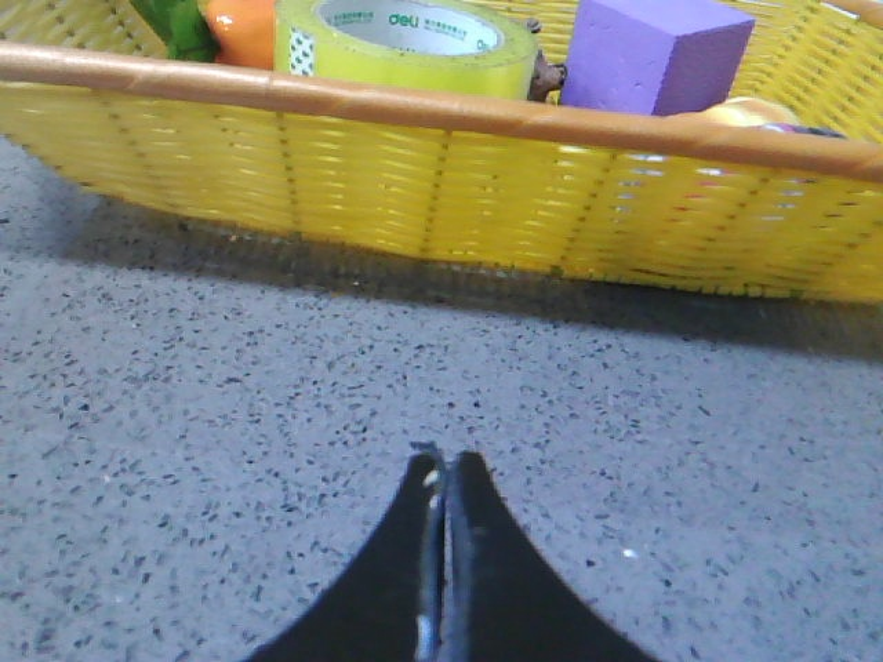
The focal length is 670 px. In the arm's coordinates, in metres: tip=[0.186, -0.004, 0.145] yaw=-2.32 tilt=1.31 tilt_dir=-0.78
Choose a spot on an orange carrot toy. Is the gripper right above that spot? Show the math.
Orange carrot toy: pixel (236, 28)
Going straight down, the gripper lands at: (428, 633)
Gap right in the image ≈ -0.092 m
Gap up in the image ≈ 0.252 m
Image right, in the arm's axes = (cos(yaw), sin(yaw)) = (cos(-2.32), sin(-2.32)) = (-0.681, -0.732)
Image up, in the arm's axes = (-sin(yaw), cos(yaw)) = (0.732, -0.681)
Move = gap right · image right + gap up · image up = -0.092 · (-0.681, -0.732) + 0.252 · (0.732, -0.681) = (0.247, -0.104) m
New position = tip + move = (0.186, -0.004) + (0.247, -0.104) = (0.433, -0.108) m
Distance to move = √(0.247² + (-0.104)²) = 0.268 m
Lined up (within 0.02 m)? 0.268 ≥ 0.02, so no
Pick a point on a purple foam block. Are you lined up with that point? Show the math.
Purple foam block: pixel (649, 53)
Going straight down, the gripper lands at: (428, 633)
Gap right in the image ≈ 0.095 m
Gap up in the image ≈ 0.246 m
Image right, in the arm's axes = (cos(yaw), sin(yaw)) = (cos(-2.32), sin(-2.32)) = (-0.681, -0.732)
Image up, in the arm's axes = (-sin(yaw), cos(yaw)) = (0.732, -0.681)
Move = gap right · image right + gap up · image up = 0.095 · (-0.681, -0.732) + 0.246 · (0.732, -0.681) = (0.115, -0.237) m
New position = tip + move = (0.186, -0.004) + (0.115, -0.237) = (0.301, -0.241) m
Distance to move = √(0.115² + (-0.237)²) = 0.263 m
Lined up (within 0.02 m)? 0.263 ≥ 0.02, so no
